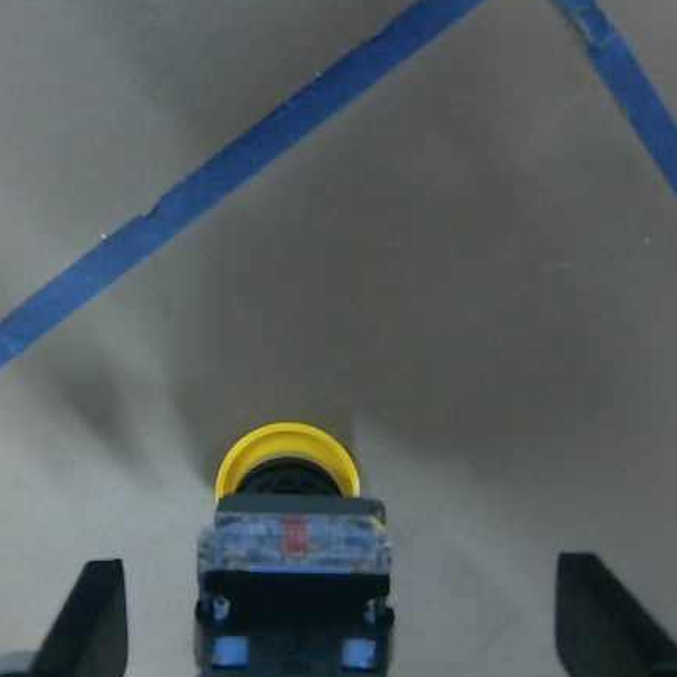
Give the straight-line distance between the yellow cap and the tool tip. I need it in metres. No need to be exact. Format: JSON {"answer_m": 0.04}
